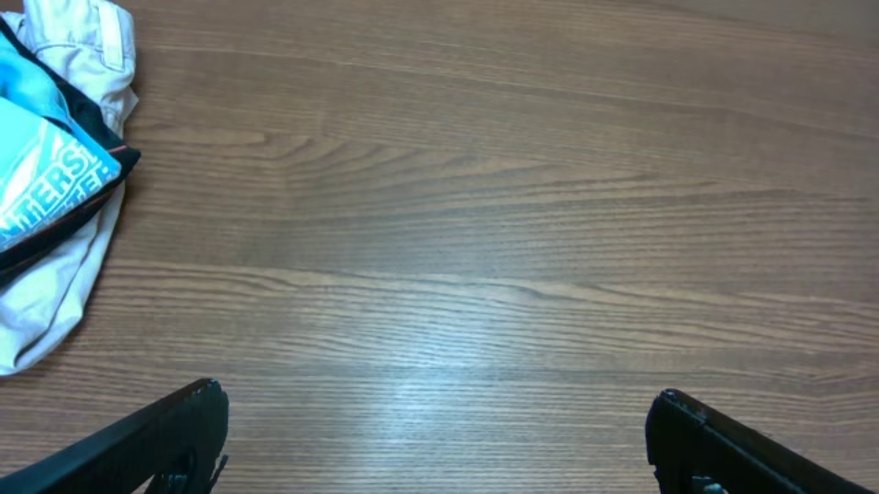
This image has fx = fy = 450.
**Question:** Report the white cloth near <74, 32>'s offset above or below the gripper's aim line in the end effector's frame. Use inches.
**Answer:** up: 2.8 inches

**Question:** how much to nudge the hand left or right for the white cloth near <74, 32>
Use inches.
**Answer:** left: 10.1 inches

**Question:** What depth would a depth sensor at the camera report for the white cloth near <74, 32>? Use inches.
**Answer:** 12.2 inches

